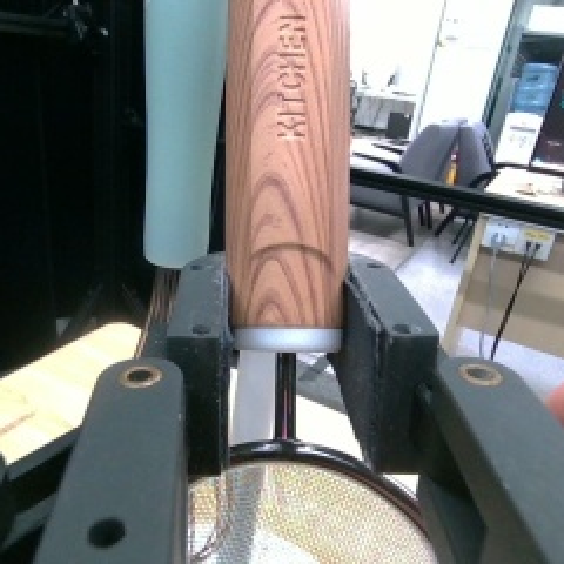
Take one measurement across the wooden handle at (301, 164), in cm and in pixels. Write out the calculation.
Real span ≈ 2.4 cm
Endpoints: (226, 164), (348, 164)
Span in pixels = 348 - 226 = 122 px
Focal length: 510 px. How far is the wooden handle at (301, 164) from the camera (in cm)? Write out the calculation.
Depth = focal length · real span / span in pixels = 510 · 2.4 / 122 = 10.0 cm
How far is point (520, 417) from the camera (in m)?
0.06
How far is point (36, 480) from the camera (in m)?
0.07
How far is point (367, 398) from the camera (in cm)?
8.2
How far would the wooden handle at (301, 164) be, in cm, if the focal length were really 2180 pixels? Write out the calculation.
Depth = focal length · real span / span in pixels = 2180 · 2.4 / 122 = 42.9 cm
